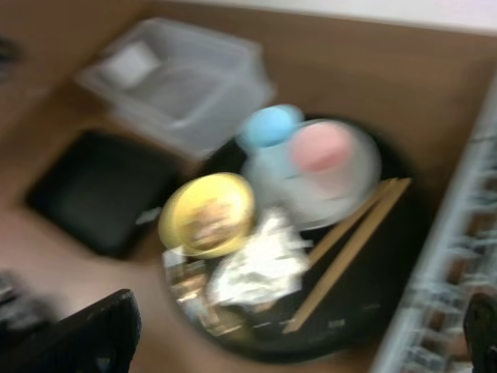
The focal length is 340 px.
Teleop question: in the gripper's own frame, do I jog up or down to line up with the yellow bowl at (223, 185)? down
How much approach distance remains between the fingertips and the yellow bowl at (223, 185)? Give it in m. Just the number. 0.377
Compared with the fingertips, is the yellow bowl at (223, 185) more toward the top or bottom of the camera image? top
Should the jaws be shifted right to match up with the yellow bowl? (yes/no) no
